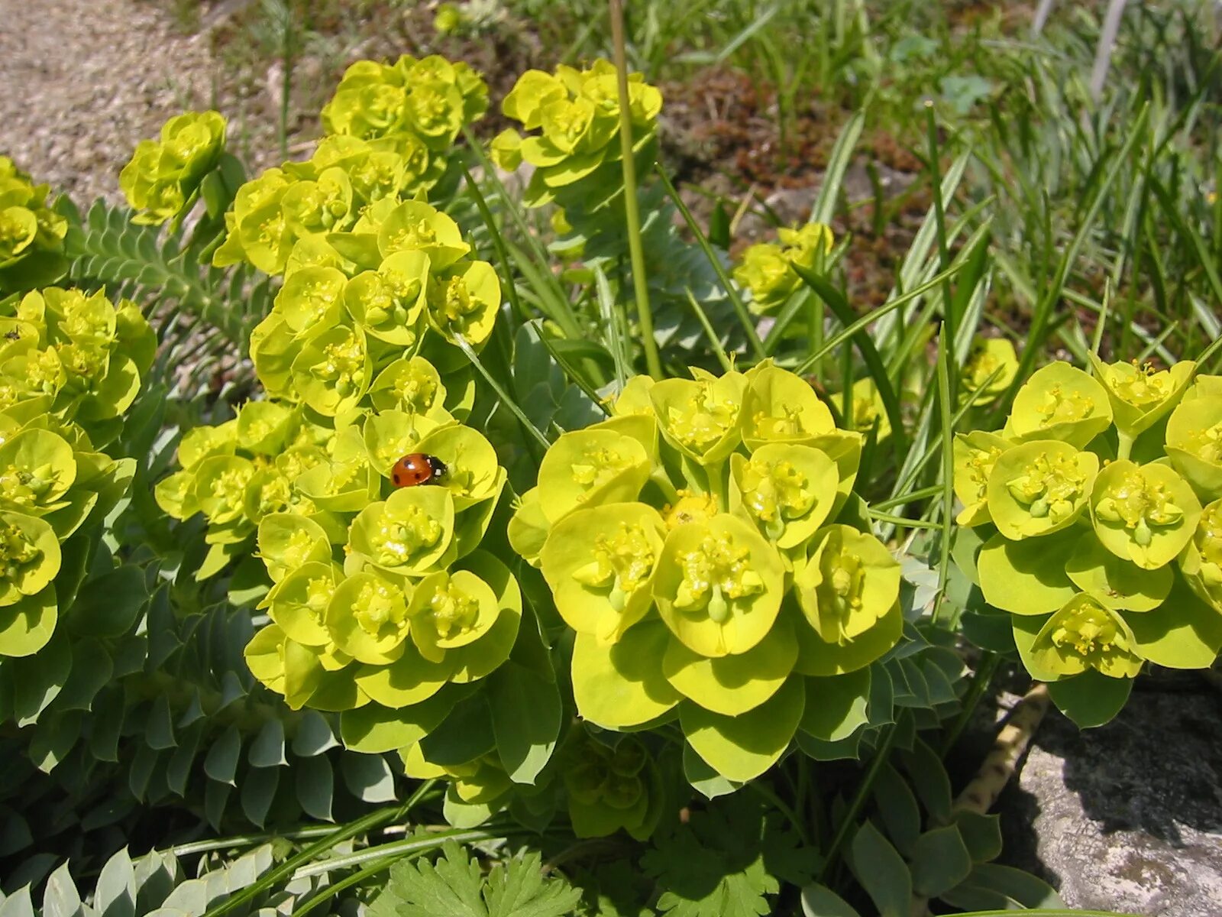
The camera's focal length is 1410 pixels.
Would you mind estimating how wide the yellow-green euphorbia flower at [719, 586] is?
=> 1.8 cm.
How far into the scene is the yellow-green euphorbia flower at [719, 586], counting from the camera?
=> 19.8 cm.
